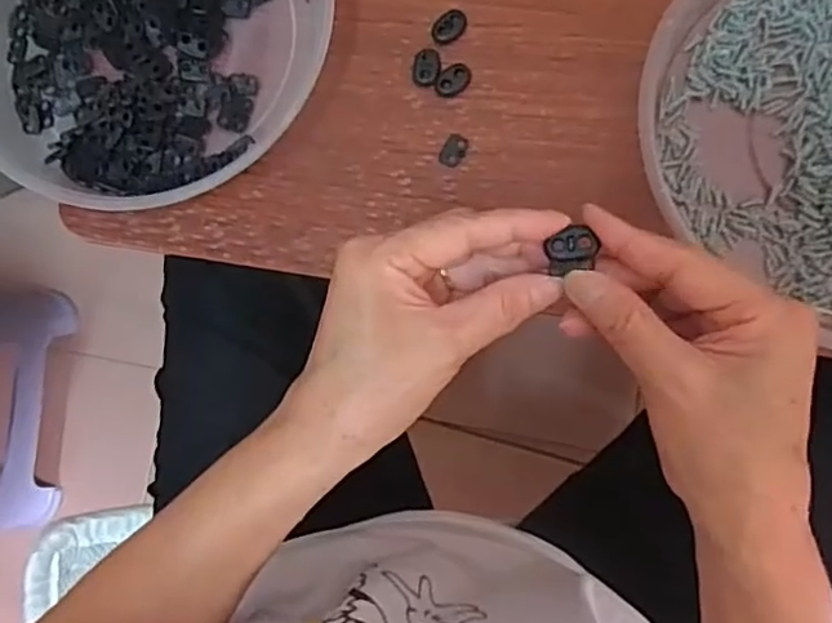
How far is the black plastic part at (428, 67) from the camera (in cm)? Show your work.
Edges: (426, 47), (426, 88)
Real size ≈ 2.4 cm
Size in the image = 88 - 47 = 41 px
Focal length ≈ 730 px
Depth = focal length * real size / size in the image = 730 * 2.4 / 41 = 42.7 cm
